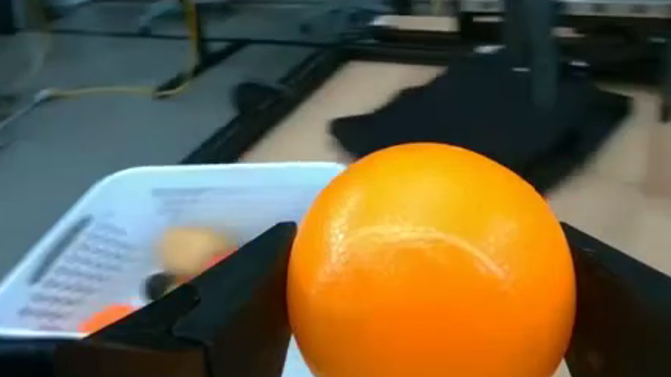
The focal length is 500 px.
Pick the farther one: point (214, 90) or point (283, 98).
=> point (214, 90)
Between point (303, 102) and point (353, 121), what's closest to the camera?
=> point (353, 121)
How far is point (214, 90) located from point (303, 102) (inches)?
=> 85.2 in
Do you think point (51, 173) or point (470, 210) is closer to the camera?
=> point (470, 210)
Point (62, 65): more than 310 in from the lens or not?
=> no
